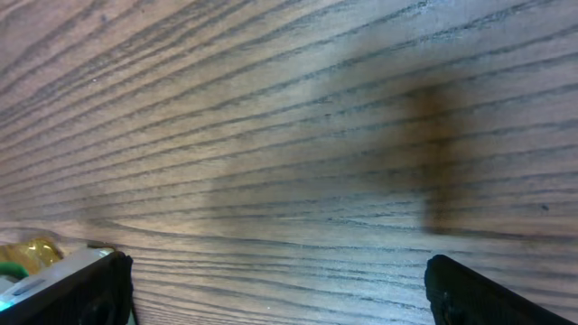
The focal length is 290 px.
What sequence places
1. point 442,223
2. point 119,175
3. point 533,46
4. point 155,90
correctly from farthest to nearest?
point 119,175 → point 155,90 → point 442,223 → point 533,46

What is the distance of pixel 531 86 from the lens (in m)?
0.09

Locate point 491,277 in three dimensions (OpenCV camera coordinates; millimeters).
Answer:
(74, 42, 105)

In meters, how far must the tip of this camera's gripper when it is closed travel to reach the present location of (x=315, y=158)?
0.04

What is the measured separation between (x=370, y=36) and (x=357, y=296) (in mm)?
104

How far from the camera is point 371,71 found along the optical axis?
10.2 centimetres

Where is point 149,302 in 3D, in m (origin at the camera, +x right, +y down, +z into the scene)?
(-0.082, 0.085, 0.174)

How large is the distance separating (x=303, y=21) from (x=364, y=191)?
6.7 cm

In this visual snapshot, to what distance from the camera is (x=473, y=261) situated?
106 millimetres

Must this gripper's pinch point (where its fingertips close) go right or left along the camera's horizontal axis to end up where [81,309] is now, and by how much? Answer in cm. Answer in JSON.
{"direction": "left", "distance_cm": 5.1}

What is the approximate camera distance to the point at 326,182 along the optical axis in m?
0.12

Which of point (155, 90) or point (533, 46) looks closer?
point (533, 46)

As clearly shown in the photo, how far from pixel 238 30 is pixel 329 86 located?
0.04 m

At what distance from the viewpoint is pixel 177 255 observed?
0.16 metres

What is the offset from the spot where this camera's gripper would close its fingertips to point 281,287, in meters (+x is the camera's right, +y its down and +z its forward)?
(-0.002, 0.025, 0.043)

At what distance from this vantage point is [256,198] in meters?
0.13

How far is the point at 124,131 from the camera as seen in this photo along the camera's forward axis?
0.482 feet

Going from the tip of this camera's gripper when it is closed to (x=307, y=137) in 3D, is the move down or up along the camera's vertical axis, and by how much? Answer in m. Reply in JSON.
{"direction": "up", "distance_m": 0.044}

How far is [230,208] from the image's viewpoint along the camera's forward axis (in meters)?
0.14

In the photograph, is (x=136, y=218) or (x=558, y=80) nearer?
(x=558, y=80)

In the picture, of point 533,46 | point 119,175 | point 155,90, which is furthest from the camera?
point 119,175

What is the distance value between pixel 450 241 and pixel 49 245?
9.21 inches

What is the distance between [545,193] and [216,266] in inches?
5.45

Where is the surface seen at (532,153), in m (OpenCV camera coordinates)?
(0.078, -0.002, 0.092)

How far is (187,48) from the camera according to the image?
12.4 cm
